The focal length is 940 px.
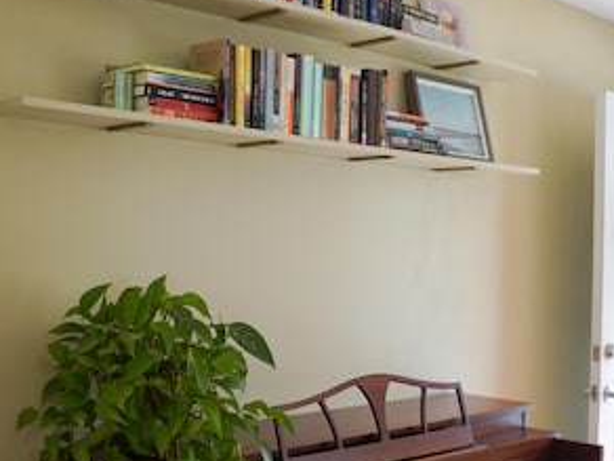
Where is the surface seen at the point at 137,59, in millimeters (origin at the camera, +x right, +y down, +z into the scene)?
(-418, -421, 2451)

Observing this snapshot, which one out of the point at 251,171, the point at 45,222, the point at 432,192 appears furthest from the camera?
the point at 432,192

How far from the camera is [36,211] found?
89.2 inches

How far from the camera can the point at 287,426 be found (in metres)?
2.15

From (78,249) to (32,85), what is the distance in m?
0.39

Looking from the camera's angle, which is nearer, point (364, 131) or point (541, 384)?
point (364, 131)

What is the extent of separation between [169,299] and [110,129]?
0.52 metres

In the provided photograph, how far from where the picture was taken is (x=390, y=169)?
10.2 feet

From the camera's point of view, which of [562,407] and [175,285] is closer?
[175,285]

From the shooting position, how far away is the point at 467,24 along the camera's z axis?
343 centimetres

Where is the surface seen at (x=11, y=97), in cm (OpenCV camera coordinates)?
(-66, -29, 222)

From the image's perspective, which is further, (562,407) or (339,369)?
(562,407)

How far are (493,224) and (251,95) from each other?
1.43m

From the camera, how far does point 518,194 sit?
3655 millimetres

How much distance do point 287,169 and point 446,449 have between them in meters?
0.93

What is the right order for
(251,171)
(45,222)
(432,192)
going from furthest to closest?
(432,192) > (251,171) > (45,222)

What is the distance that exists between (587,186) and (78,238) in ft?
7.98

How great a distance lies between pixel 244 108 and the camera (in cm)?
240

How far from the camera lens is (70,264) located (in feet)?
7.60

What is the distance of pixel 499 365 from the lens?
11.6ft

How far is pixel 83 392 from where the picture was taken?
2071 millimetres

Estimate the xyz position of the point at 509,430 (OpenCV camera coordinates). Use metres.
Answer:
(0.64, 0.63, 2.92)

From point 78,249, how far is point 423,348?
4.41 feet
